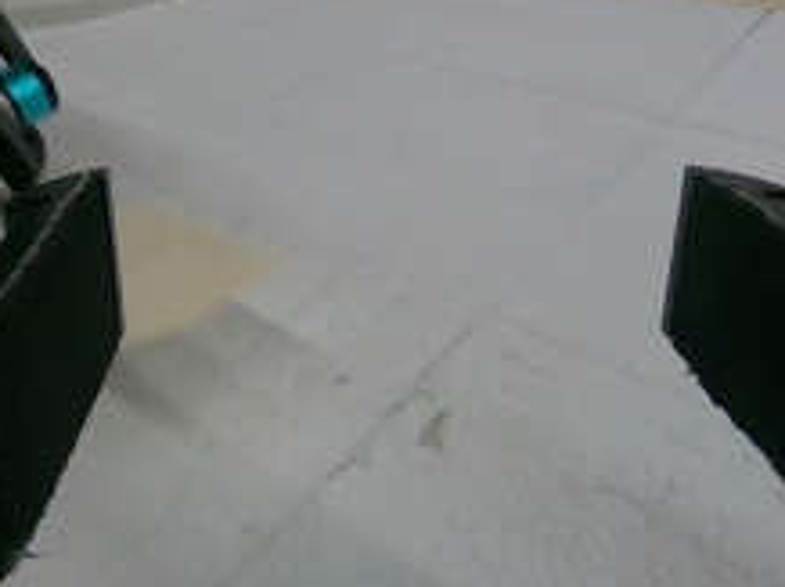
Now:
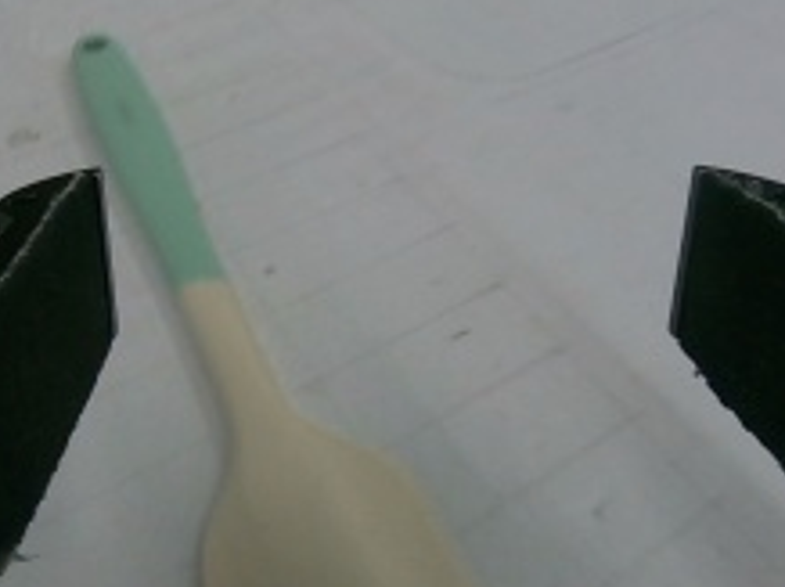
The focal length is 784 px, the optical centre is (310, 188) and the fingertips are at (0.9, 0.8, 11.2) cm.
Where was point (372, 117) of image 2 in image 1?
[132, 157]
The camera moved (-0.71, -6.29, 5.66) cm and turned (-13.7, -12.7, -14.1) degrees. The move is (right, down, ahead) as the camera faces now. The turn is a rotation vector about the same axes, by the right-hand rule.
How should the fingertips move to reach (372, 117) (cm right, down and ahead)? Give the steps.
In image 1: (132, 157)
Lens distortion: small
With the camera's turn undone = (132, 157) rotated by (13.7, 12.7, 14.1) degrees = (341, -55)
Disparity in y = -55 - 117 = -172 px
Pixels from centre = -55 - 188 = -243 px
Depth = (focal length * move down - pixels from centre * move ahead) / disparity = (784 * (-6.29) - (-243) * 5.66) / (-172) = (-4931.36 - (-1375.38)) / (-172) = -3555.98 / (-172) = 20.7 cm
Right of the camera = (x - centre x) * depth / focal length = (372 - 310) * 20.7 / 784 = 1.6 cm
Down from the camera = (y - centre y) * depth / focal length = (117 - 188) * 20.7 / 784 = -1.9 cm
Offset = (right, down, depth) - fingertips = (1.6, -1.9, 20.7) - (0.9, 0.8, 11.2) = (0.7, -2.7, 9.5) cm
Between the fingers? no
